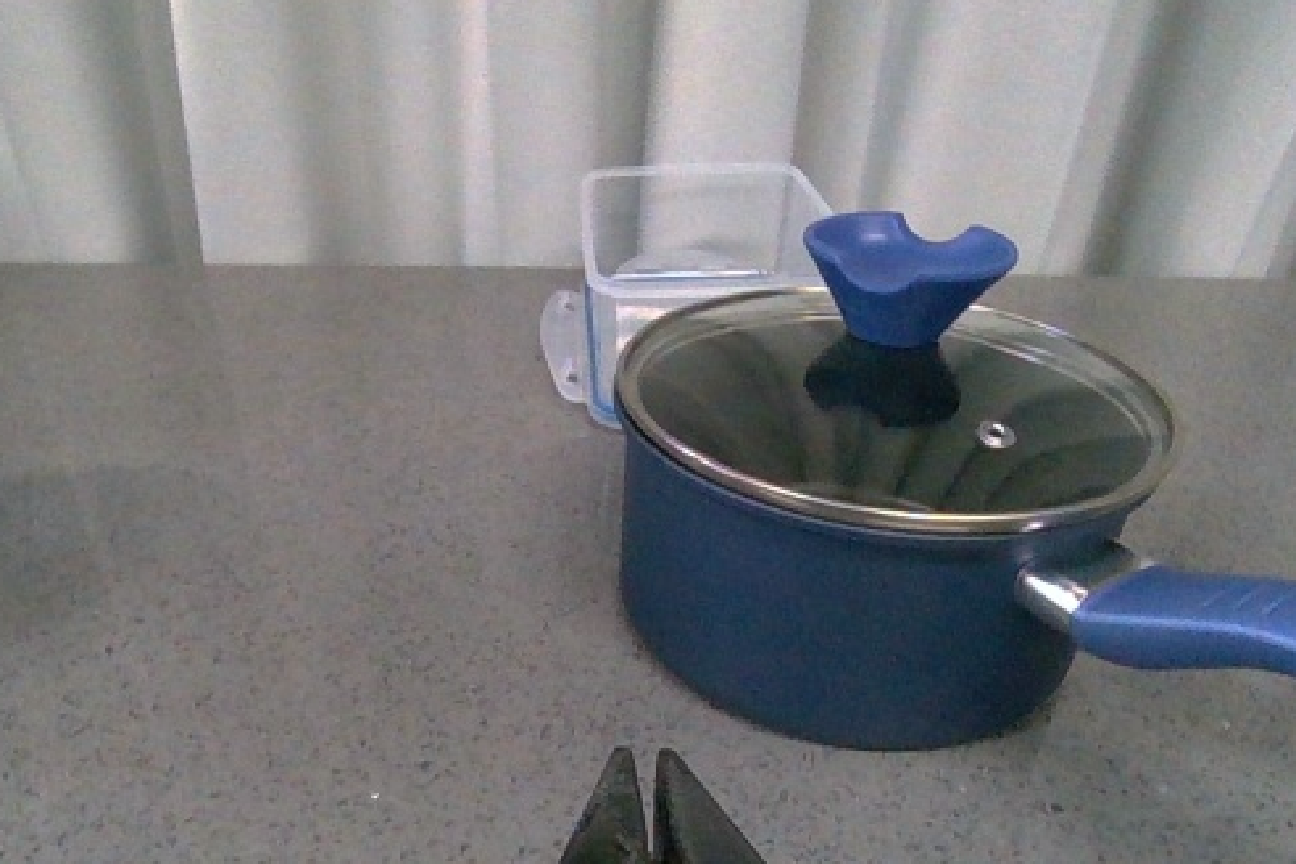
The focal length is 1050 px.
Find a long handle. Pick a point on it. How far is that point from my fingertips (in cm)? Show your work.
Where the fingertips would meet: at (612, 778), depth ~ 10.0 cm
Long handle: at (1152, 615), depth ~ 24.7 cm
Forward = object depth - fingertip depth = 24.7 - 10.0 = 14.7 cm
Right of the fingertips ~ 14.0 cm
Down from the fingertips ~ -0.5 cm
Distance = sqrt(forward**2 + right**2 + down**2) = sqrt(14.7**2 + 14.0**2 + (-0.5)**2) = 20.3 cm
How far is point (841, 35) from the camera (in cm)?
64.0
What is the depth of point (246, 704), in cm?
33.9
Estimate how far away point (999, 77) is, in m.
0.632
